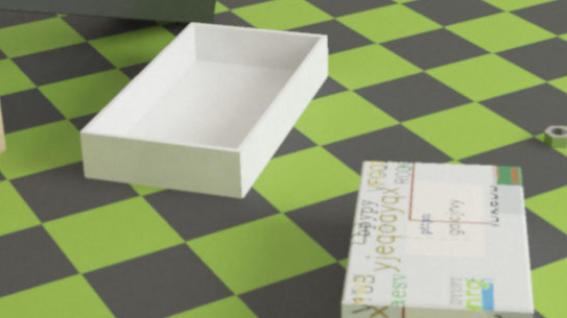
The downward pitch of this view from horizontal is 28 deg.
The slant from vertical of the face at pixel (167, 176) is 0 deg.
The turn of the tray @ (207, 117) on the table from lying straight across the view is 72 deg.
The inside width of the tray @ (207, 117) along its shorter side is 6.1 centimeters.
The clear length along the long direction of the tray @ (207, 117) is 11.2 centimeters.
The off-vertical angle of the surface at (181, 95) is 90 deg.
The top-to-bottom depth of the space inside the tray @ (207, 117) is 1.8 centimeters.
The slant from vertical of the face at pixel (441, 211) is 90 deg.
